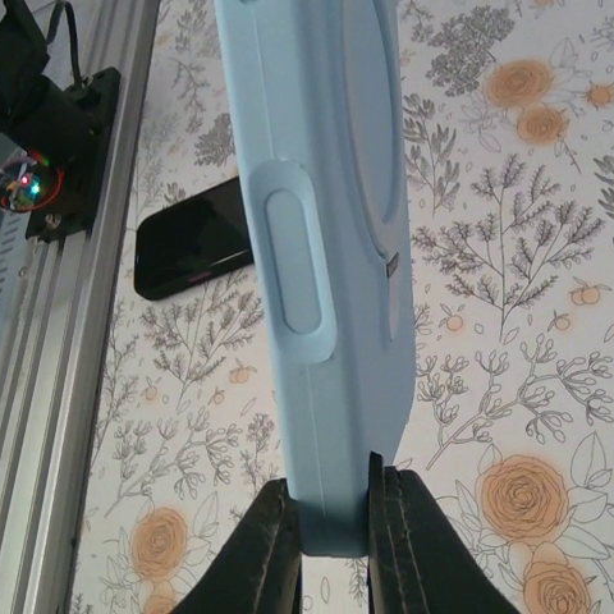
Input: To get the black phone closer to the gripper, should someone slide it left or right in the camera image?
[A] right
[B] left
Output: [A] right
Input: To slide the black phone toward the centre of the photo, which side of it should I push, right or left?
[A] left
[B] right
Output: [A] left
